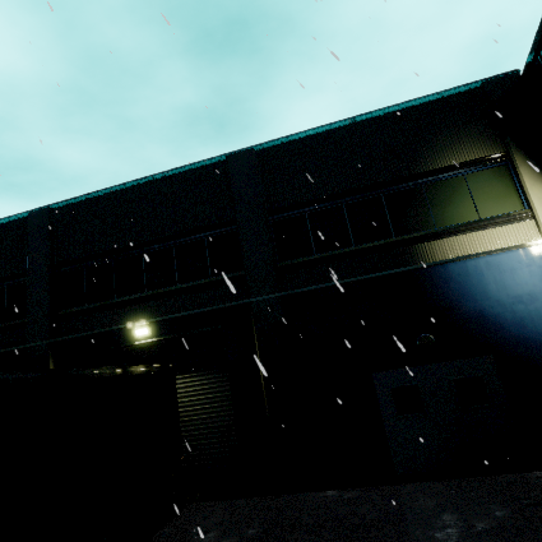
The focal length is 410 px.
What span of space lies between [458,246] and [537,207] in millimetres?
2153

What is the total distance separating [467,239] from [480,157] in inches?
97.1

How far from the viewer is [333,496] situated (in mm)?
10330

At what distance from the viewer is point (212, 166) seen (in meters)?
13.7

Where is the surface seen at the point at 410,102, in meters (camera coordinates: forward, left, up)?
(12.46, -4.20, 5.19)

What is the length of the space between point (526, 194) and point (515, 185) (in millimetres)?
439

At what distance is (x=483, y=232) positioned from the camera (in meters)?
11.6

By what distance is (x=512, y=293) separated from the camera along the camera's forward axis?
11151 mm

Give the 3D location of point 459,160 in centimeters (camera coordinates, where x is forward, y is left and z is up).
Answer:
(1206, -542, 327)

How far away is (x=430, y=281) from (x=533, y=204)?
3.29 m

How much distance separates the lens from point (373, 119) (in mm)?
12835

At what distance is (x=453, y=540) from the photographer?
286 inches

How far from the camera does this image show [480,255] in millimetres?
11308

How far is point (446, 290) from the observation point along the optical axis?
11.5 m

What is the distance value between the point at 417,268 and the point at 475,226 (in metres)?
1.96

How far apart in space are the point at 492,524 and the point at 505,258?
254 inches

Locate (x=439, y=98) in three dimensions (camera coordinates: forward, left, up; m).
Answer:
(12.53, -5.10, 5.31)

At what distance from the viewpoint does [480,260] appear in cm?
1145
